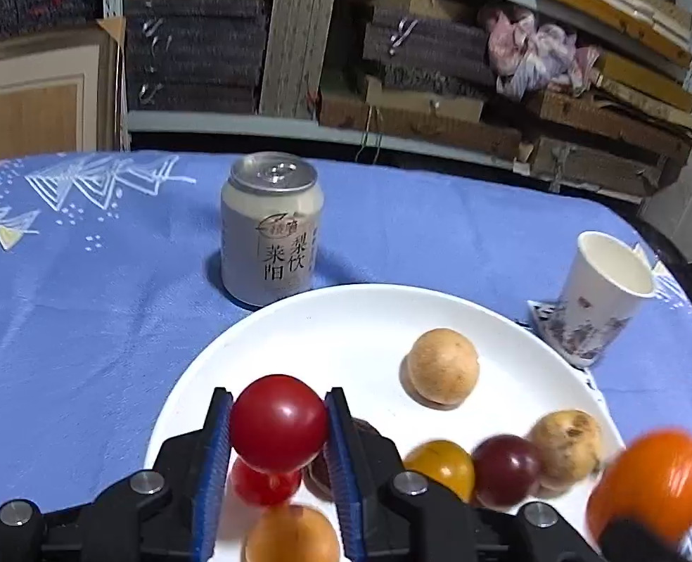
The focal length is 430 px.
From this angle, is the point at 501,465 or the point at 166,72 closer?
the point at 501,465

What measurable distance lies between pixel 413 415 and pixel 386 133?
108.1 cm

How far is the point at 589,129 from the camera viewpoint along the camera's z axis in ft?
3.584

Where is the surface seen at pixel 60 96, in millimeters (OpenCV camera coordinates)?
(-736, -510, 891)

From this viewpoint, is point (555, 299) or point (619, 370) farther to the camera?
point (555, 299)

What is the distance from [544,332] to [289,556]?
10.51 inches

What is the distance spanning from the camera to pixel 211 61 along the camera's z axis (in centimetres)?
104.1

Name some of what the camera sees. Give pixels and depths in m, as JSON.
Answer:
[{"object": "round tan fruit", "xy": [441, 367], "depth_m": 0.231}, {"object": "red tomato", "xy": [280, 423], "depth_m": 0.104}, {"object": "big table", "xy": [16, 325], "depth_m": 0.228}, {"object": "can", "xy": [273, 237], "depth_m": 0.253}, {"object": "dark red fruit", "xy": [508, 469], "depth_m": 0.181}, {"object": "yellow fruit", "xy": [441, 465], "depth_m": 0.175}]

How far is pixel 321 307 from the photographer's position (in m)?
0.253

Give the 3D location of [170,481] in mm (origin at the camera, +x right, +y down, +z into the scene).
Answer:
(-35, 41, 77)

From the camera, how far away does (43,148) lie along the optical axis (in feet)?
3.069

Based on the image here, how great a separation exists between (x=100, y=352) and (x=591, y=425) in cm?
28.9

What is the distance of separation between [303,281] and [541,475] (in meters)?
0.191

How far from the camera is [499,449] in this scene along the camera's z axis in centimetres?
18.8

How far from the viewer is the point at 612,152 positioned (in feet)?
3.951

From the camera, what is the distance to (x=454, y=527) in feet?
0.218

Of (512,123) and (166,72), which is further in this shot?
(512,123)

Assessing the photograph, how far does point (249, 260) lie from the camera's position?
0.264 m
